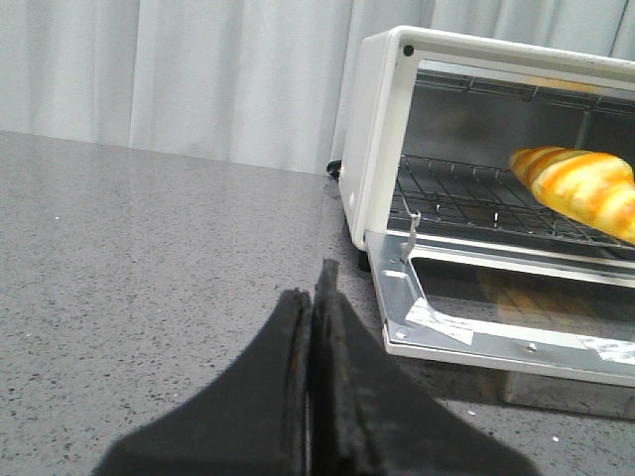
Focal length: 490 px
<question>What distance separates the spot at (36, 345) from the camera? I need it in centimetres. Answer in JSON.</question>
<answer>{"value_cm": 27.1}</answer>
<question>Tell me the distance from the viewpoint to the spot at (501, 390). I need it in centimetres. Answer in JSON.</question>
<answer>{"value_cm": 28.4}</answer>
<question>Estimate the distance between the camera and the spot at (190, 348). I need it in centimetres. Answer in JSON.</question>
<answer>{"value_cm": 28.9}</answer>
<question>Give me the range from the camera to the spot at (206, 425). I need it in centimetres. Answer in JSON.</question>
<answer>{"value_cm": 6.2}</answer>
